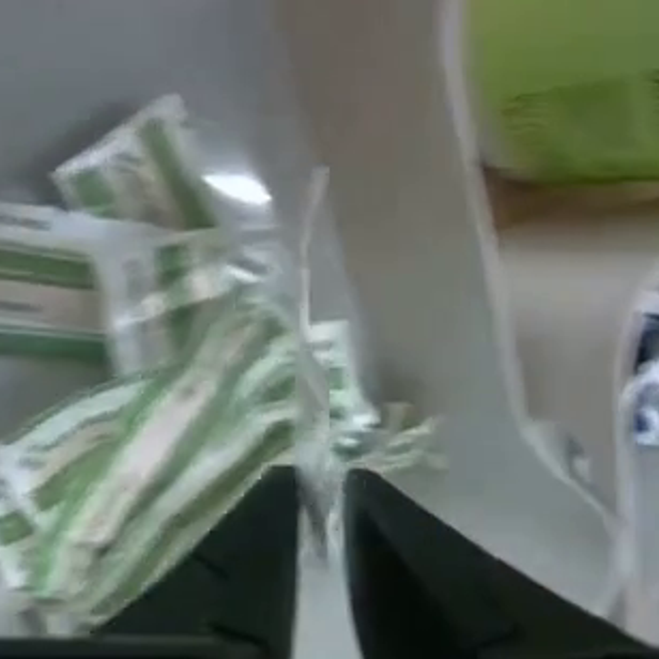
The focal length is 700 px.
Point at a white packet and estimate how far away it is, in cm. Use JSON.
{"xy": [135, 178], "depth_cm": 15.5}
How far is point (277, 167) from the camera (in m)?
0.185
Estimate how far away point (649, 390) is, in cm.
28.0
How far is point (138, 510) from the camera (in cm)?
15.6
